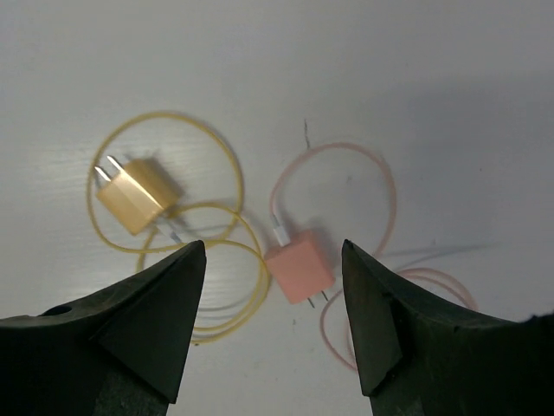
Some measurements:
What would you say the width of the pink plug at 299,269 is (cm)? 4.3 centimetres.
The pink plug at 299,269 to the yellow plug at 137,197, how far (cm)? 13.1 centimetres.
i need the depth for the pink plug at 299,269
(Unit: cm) 26.0 centimetres.
